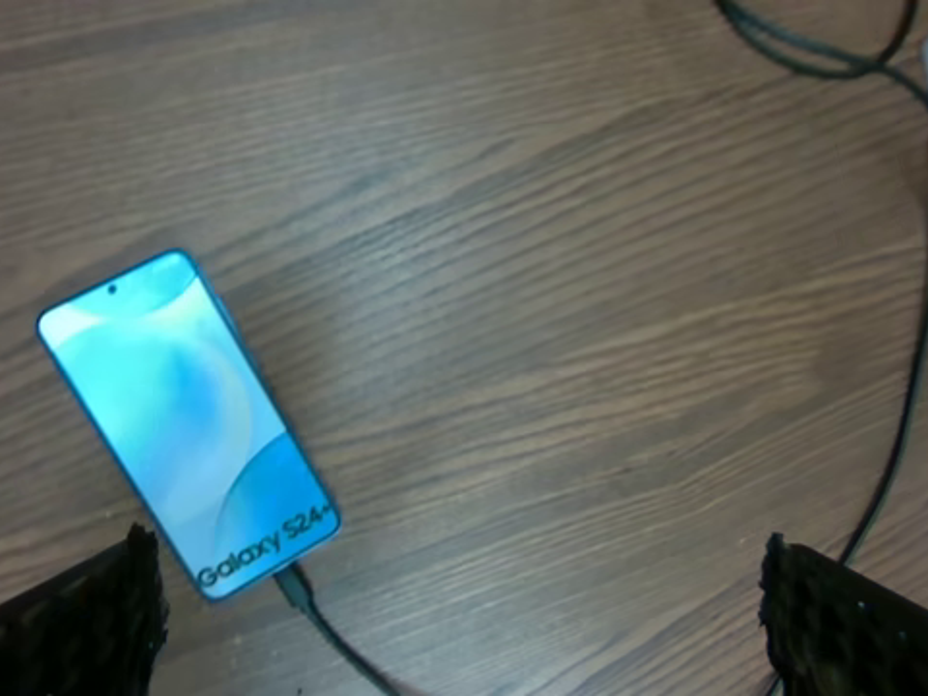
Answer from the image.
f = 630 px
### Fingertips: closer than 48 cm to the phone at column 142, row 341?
yep

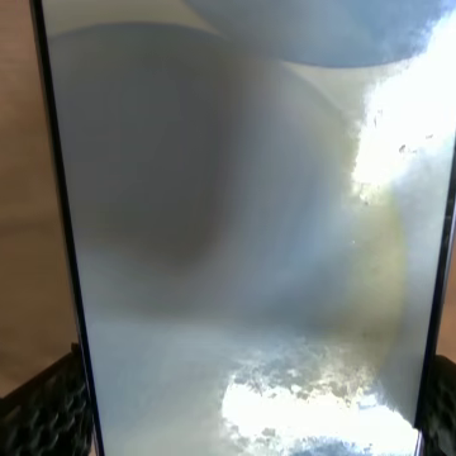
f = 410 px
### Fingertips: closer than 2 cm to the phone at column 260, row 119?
nope

